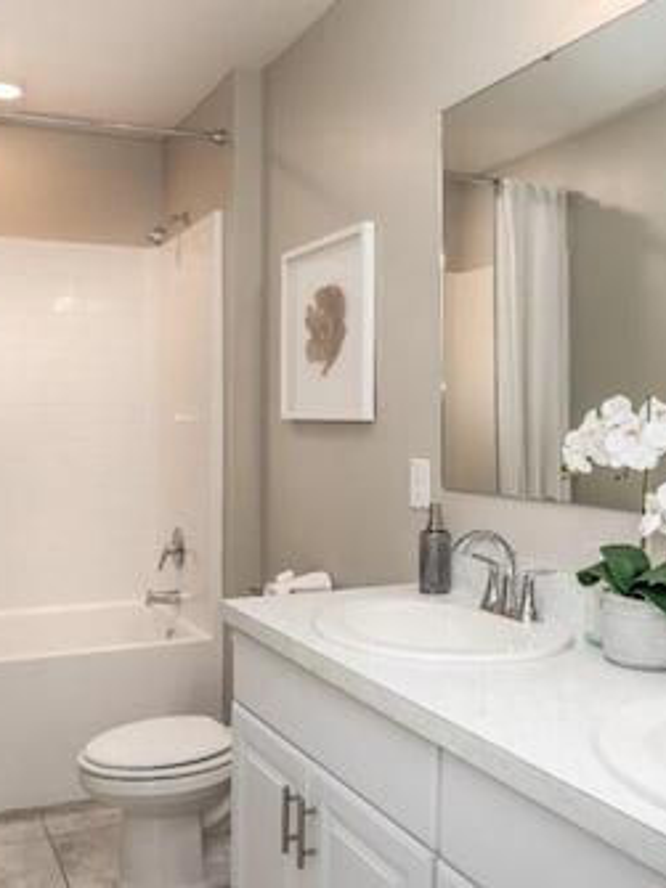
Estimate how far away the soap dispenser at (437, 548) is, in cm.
202.3
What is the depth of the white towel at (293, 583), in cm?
251.4
